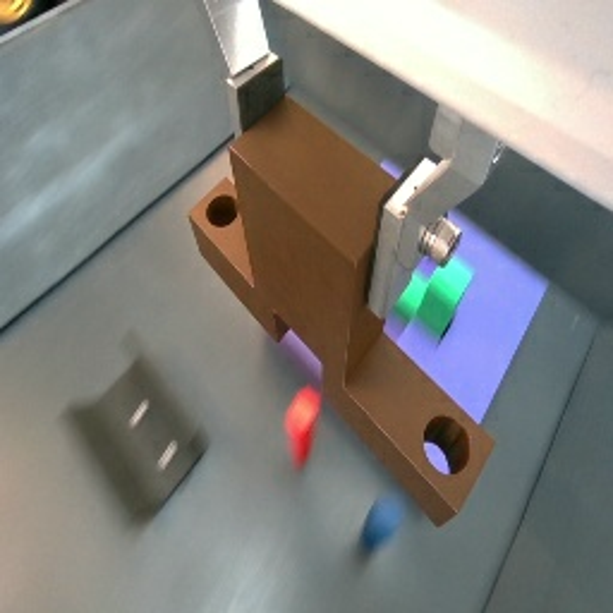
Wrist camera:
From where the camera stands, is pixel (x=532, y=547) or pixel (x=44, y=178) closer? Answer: Pixel (x=532, y=547).
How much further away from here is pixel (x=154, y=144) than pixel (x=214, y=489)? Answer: 15.0 cm.
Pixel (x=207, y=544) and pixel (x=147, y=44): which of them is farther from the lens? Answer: Pixel (x=147, y=44).
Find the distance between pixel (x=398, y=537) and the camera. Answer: 36.5 cm.
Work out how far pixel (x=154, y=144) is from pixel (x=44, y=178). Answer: 14.1 cm.
